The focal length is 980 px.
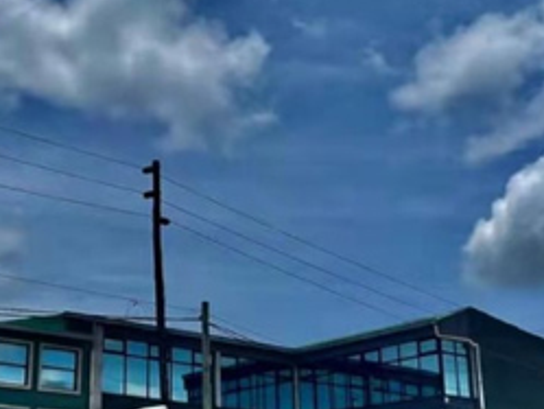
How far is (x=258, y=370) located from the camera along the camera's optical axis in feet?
150

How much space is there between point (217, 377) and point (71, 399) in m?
8.48

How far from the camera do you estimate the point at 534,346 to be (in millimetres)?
48169

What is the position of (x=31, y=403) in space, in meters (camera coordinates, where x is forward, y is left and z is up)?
(36.29, 9.14, -7.62)

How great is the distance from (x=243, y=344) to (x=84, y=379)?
9.46 meters

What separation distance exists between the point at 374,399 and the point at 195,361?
8131mm

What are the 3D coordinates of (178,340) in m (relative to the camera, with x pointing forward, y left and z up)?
(42.78, 4.10, -5.98)

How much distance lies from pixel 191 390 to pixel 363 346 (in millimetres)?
8253

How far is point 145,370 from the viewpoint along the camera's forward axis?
40.7 metres

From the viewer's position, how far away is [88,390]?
125ft

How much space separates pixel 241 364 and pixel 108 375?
828 cm

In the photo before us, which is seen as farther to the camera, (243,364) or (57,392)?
(243,364)

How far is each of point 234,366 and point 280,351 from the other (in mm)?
2296

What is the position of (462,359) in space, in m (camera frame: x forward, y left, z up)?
(43.29, -8.05, -6.72)

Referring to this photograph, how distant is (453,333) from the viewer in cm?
4367

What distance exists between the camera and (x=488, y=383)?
4444cm

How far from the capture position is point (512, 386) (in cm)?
4602

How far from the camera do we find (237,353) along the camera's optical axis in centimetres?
4528

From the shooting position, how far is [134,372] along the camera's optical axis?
40.2m
